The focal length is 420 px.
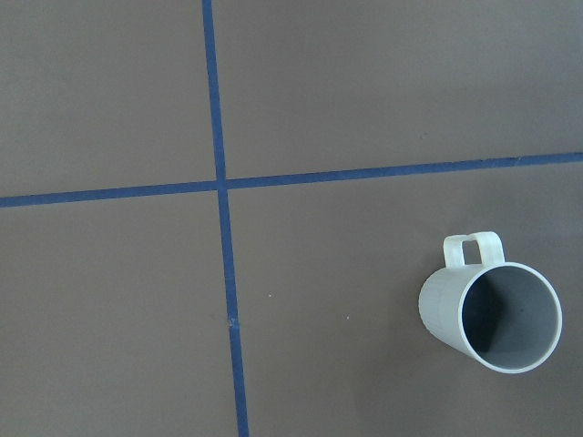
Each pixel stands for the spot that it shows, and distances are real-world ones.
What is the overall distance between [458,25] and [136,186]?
374 mm

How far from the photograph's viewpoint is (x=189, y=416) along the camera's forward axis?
39.7cm

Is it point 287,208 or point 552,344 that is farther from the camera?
point 287,208

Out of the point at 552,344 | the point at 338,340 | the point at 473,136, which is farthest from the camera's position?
the point at 473,136

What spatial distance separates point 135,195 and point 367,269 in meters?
0.240

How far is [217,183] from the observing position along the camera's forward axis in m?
0.420

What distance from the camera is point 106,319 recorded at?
0.402 meters

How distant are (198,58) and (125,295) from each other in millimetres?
247

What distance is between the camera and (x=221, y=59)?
1.420ft

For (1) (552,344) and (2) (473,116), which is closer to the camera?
(1) (552,344)

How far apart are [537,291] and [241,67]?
13.47 inches

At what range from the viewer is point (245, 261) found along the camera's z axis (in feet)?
1.359

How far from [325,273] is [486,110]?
23.9cm

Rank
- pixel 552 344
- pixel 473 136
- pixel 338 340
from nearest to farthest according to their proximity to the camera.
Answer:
pixel 552 344 → pixel 338 340 → pixel 473 136

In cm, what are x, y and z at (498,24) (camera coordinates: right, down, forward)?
(22.1, -21.1, 45.1)

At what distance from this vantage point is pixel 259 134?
42.7 centimetres

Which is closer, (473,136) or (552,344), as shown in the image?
(552,344)

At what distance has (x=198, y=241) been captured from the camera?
41.4cm

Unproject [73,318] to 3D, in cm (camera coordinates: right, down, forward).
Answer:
(-20.7, 9.2, 40.1)

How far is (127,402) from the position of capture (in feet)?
1.297

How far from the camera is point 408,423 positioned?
40.6 centimetres

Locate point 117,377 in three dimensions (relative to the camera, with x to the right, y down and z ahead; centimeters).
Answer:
(-16.3, 14.7, 39.7)

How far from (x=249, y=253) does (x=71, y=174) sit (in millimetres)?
190
